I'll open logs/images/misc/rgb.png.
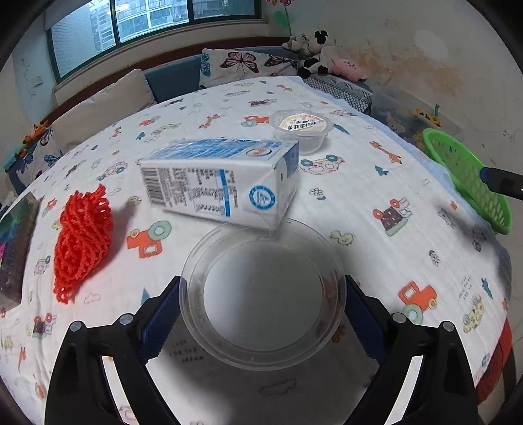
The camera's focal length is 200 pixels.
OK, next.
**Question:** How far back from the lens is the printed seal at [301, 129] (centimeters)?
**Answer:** approximately 20.4 centimeters

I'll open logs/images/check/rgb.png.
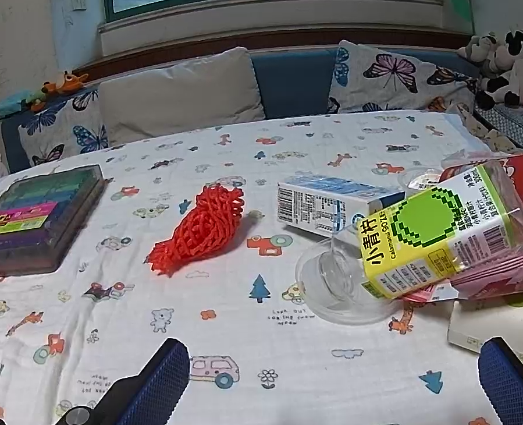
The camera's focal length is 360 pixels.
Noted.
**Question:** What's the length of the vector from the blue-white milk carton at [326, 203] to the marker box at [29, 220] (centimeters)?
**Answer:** approximately 36.5 centimeters

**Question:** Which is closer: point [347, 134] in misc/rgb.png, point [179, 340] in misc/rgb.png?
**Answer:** point [179, 340] in misc/rgb.png

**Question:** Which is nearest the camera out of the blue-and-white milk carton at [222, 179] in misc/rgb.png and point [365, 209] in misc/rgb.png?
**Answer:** the blue-and-white milk carton at [222, 179] in misc/rgb.png

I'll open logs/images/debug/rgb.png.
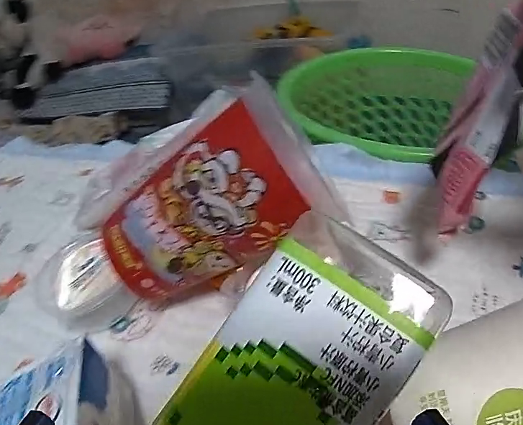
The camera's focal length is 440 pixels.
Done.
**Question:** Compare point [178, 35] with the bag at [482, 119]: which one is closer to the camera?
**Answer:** the bag at [482, 119]

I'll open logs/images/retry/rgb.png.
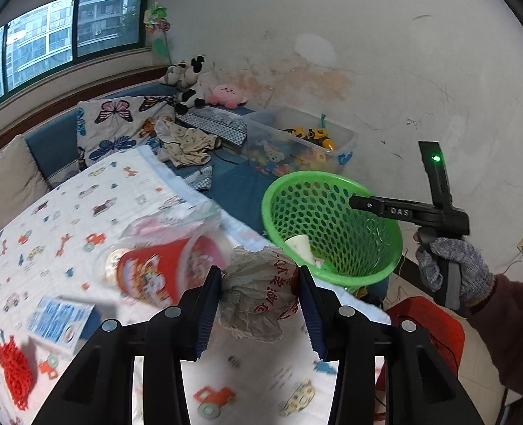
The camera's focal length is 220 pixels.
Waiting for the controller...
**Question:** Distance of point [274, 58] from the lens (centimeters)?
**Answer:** approximately 89.7 centimeters

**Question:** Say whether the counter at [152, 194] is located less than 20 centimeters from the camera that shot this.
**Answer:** no

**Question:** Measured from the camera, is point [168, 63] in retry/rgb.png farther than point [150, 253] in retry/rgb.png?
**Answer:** yes

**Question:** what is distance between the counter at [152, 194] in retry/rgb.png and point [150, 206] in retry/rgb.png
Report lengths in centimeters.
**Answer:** approximately 3.2 centimeters

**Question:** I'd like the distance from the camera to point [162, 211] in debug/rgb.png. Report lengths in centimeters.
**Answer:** approximately 20.4 centimeters

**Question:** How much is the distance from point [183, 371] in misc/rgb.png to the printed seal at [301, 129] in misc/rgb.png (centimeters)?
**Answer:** approximately 24.3 centimeters

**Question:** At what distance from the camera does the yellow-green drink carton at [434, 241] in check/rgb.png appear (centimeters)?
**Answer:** approximately 19.8 centimeters

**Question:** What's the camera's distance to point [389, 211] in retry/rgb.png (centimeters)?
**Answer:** approximately 22.4 centimeters

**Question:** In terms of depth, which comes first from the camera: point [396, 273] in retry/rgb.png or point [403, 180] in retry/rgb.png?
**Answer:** point [403, 180] in retry/rgb.png

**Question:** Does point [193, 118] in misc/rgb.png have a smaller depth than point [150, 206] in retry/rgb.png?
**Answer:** yes

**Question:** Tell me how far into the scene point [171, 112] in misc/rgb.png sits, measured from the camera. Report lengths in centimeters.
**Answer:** approximately 31.5 centimeters

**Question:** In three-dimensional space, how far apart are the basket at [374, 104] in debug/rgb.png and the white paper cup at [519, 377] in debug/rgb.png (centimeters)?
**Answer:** approximately 47.6 centimeters

